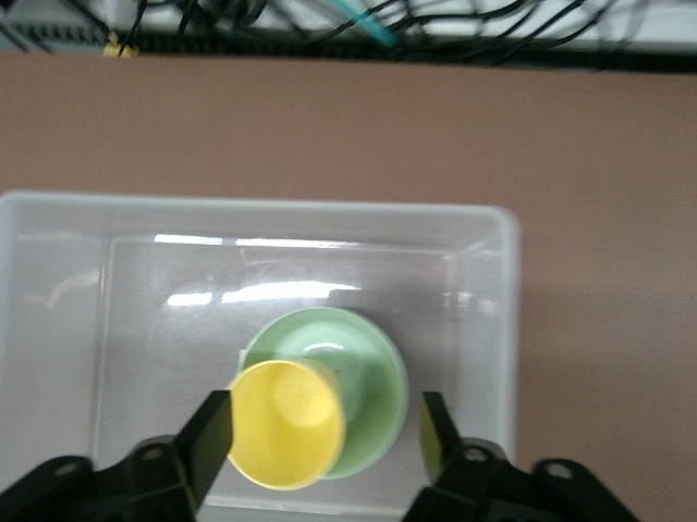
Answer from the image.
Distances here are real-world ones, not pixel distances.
Query: How far is the spot at pixel (158, 382) away from the spot at pixel (274, 158)?
Result: 214 mm
Query: Depth estimate for the spot at pixel (610, 482), please.
Result: 329 mm
Query: Distance of the bowl at (373, 375) from the lens?
Result: 340 mm
